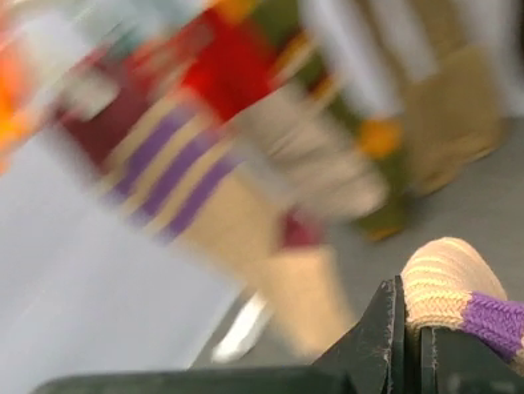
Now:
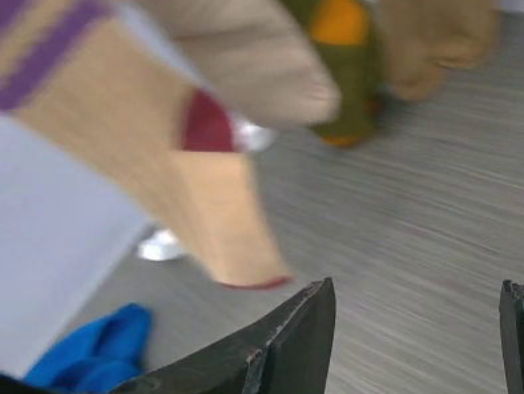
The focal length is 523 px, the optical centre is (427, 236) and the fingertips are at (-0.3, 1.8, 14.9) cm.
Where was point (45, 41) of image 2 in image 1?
[194, 193]
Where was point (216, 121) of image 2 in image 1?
[297, 232]
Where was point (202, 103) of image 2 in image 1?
[288, 221]
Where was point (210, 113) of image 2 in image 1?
[293, 227]
